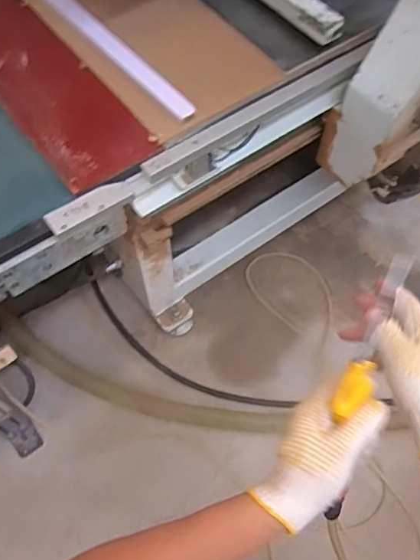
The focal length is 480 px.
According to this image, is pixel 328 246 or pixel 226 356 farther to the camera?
pixel 328 246

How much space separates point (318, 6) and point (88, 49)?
0.551m

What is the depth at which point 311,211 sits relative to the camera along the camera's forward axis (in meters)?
1.846

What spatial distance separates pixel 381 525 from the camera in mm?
1365

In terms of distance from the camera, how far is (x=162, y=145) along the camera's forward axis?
1095 mm

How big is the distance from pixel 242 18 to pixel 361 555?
1.522m

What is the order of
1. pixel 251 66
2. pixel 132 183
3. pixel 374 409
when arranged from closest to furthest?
pixel 374 409 → pixel 132 183 → pixel 251 66

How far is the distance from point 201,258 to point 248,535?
50.37 inches

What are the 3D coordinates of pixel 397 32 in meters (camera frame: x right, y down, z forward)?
(0.424, -0.552, 1.125)

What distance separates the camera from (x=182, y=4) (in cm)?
126.7

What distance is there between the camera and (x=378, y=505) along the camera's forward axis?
1396 mm

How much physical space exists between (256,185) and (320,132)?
54.5 cm

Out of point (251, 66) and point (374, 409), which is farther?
point (251, 66)

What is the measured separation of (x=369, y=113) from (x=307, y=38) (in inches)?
9.07

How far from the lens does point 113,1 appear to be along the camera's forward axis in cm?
131.1

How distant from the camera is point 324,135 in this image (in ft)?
4.530

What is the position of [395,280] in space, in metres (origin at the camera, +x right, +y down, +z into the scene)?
(0.700, 0.003, 1.797)

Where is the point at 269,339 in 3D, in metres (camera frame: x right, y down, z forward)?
(0.203, 0.205, 1.616)

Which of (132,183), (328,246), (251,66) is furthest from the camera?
(328,246)

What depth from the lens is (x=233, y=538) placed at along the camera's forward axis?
422 millimetres

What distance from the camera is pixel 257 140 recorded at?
1.243m

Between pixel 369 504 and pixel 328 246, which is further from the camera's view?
pixel 328 246

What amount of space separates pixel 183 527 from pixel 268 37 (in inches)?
45.28
